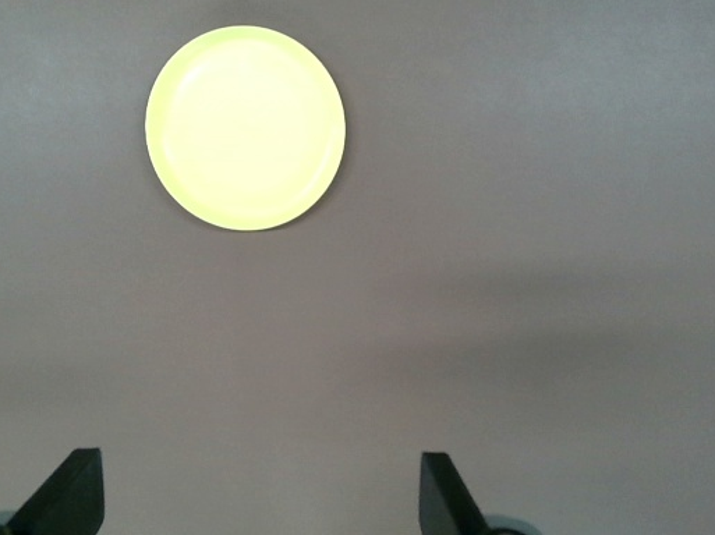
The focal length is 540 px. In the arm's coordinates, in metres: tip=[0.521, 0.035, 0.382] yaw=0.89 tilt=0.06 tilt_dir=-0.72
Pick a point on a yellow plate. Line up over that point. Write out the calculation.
Yellow plate: pixel (245, 121)
Where the gripper would land: (289, 261)
Error right in the picture ≈ -0.039 m
Error up in the picture ≈ 0.136 m
Picture right, in the arm's axes = (cos(yaw), sin(yaw)) = (cos(0.89), sin(0.89)) = (0.629, 0.777)
Picture up, in the arm's axes = (-sin(yaw), cos(yaw)) = (-0.777, 0.629)
Move = error right * picture right + error up * picture up = -0.039 * (0.629, 0.777) + 0.136 * (-0.777, 0.629) = (-0.130, 0.055) m
New position = tip + move = (0.521, 0.035) + (-0.130, 0.055) = (0.391, 0.090) m
Distance to move = sqrt((-0.130)^2 + 0.055^2) = 0.141 m
Lined up before moving (within 0.02 m)? 0.141 >= 0.02, so no
